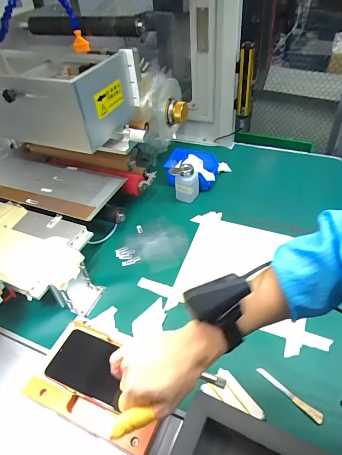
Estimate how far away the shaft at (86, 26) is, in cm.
69.9
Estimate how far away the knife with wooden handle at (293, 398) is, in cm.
52.0
